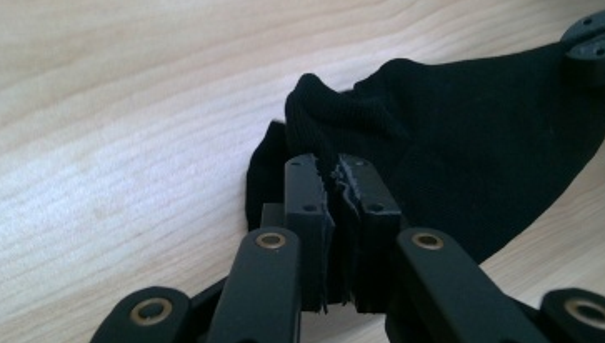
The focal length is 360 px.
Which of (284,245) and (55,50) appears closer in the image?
(284,245)

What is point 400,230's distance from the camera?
0.268 ft

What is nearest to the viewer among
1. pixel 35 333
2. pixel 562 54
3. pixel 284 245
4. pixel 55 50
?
pixel 284 245

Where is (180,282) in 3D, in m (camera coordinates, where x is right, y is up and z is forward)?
(-0.045, -0.041, 0.130)

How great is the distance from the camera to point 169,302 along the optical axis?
2.38 inches

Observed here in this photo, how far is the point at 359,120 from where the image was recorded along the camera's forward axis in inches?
5.90

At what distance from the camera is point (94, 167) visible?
13.3 cm

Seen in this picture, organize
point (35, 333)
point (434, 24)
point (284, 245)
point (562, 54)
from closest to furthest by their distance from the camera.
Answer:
1. point (284, 245)
2. point (35, 333)
3. point (562, 54)
4. point (434, 24)

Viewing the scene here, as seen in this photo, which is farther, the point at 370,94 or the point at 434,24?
the point at 434,24

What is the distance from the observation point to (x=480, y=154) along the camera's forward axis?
16.5 centimetres

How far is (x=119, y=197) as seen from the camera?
0.132 m

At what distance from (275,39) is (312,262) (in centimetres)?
12.3

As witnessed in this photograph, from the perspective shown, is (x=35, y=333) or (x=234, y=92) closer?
(x=35, y=333)

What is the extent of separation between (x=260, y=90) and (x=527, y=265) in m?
0.152

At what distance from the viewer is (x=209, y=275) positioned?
0.134 metres

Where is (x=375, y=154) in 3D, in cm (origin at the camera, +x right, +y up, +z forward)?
(3.0, 0.7, 14.9)

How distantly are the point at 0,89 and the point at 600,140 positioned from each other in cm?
26.8

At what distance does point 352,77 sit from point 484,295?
0.448 feet

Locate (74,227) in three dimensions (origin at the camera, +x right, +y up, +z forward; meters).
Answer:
(-0.081, -0.020, 0.125)

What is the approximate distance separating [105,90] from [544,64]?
0.195 meters

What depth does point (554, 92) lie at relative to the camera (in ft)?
0.580

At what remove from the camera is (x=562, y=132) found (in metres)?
0.179

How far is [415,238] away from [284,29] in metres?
0.133
